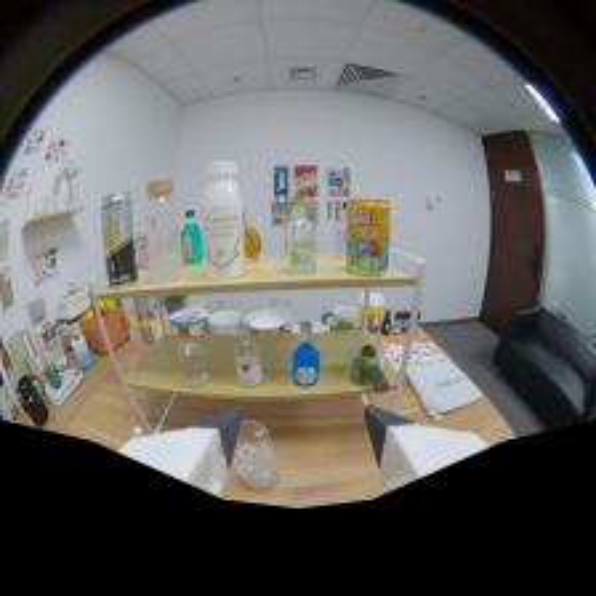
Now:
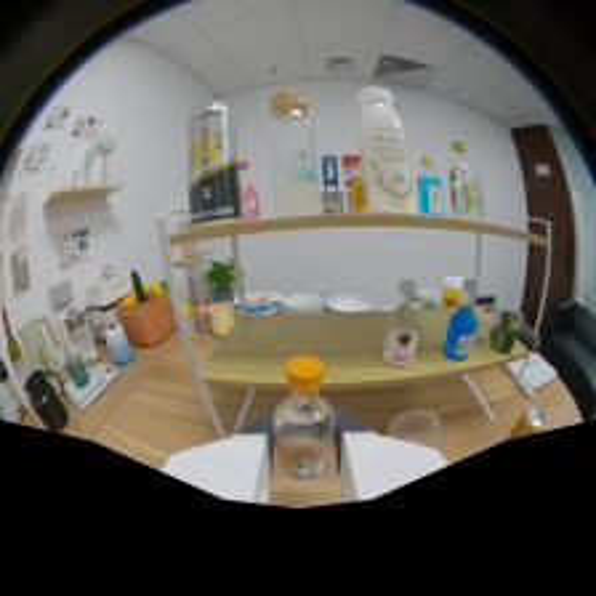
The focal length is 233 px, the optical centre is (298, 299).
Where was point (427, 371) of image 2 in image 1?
[269, 391]
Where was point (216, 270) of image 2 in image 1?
hidden
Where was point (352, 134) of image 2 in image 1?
[307, 144]
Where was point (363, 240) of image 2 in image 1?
hidden
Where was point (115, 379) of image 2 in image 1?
[81, 381]
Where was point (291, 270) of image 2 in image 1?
hidden
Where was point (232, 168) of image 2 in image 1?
[127, 246]
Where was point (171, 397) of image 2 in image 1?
[120, 397]
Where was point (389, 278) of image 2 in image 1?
hidden
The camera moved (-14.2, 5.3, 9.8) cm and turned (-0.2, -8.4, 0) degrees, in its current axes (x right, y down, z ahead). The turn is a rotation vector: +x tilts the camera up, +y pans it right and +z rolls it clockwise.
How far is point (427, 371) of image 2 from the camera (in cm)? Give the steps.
Match in image 1: (269, 391)
Lens distortion: too large to triangulate
Estimated depth ≈ 23.0 cm
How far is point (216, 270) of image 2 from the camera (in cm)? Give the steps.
Match in image 1: hidden, so can't triangulate
Estimated depth ≈ 140.5 cm
